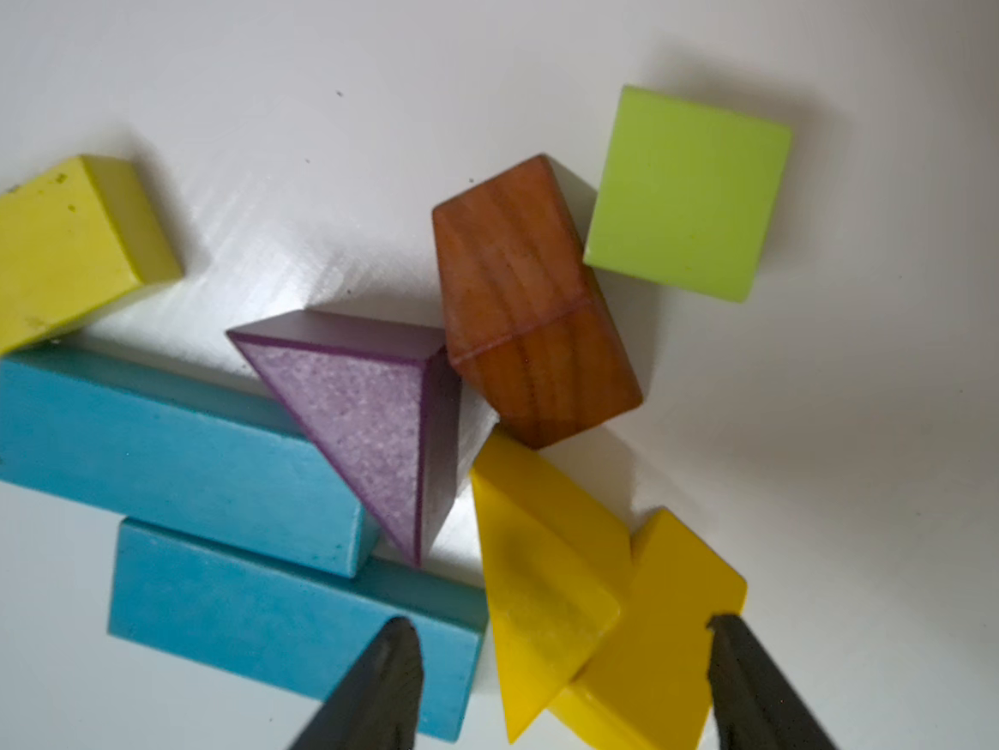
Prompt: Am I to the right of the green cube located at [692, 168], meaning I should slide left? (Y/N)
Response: N

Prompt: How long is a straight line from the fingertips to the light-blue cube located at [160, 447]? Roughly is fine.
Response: 10 centimetres away.

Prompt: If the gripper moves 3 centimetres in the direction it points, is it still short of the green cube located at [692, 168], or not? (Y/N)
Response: Y

